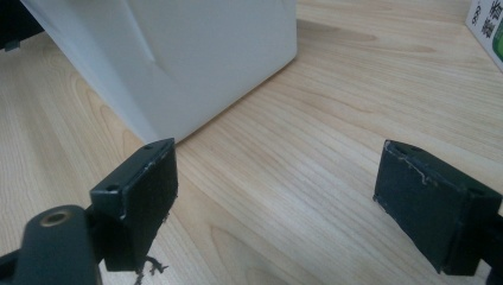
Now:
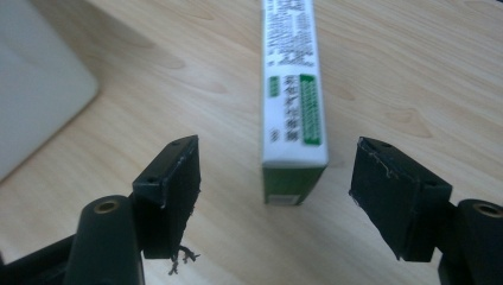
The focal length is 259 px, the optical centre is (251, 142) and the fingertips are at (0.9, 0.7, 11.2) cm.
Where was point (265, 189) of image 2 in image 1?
out of view
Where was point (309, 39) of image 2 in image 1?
out of view
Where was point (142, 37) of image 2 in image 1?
[324, 26]
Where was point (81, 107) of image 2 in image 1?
[281, 67]
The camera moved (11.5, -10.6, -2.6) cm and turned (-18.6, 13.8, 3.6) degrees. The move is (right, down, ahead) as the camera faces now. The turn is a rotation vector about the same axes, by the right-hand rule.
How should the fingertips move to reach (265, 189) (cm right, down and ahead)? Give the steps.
Match in image 1: out of view, so can't triangulate
Estimated depth ≈ 14.6 cm
Right of the camera = (x − centre x) × depth / focal length = (265 − 251) × 14.6 / 259 = 0.8 cm
Down from the camera = (y − centre y) × depth / focal length = (189 − 142) × 14.6 / 259 = 2.6 cm
From the fingertips = (right, down, depth) − fingertips = (0.8, 2.6, 14.6) − (0.9, 0.7, 11.2) = (-0.1, 1.9, 3.4) cm
If I closed now, would that point be between the fingertips? no
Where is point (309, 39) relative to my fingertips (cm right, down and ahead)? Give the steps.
Match in image 1: out of view, so can't triangulate
Estimated depth ≈ 13.0 cm
Right of the camera = (x − centre x) × depth / focal length = (309 − 251) × 13.0 / 259 = 2.9 cm
Down from the camera = (y − centre y) × depth / focal length = (39 − 142) × 13.0 / 259 = -5.2 cm
From the fingertips = (right, down, depth) − fingertips = (2.9, -5.2, 13.0) − (0.9, 0.7, 11.2) = (2.0, -5.9, 1.8) cm
If I closed now, would that point be between the fingertips? no
